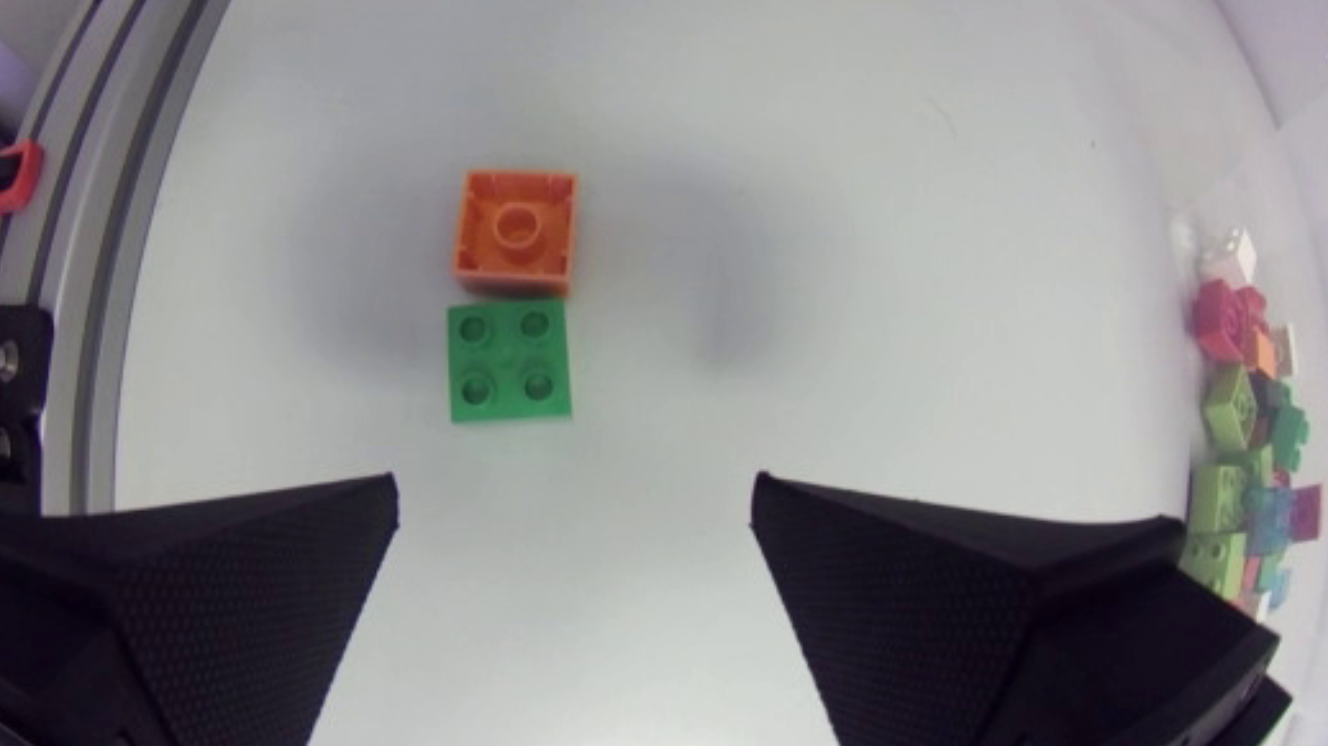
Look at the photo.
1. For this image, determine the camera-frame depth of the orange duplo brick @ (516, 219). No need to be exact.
6 in or so.
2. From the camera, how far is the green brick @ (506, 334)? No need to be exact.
The depth is 6 in.
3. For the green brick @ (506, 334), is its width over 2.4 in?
No
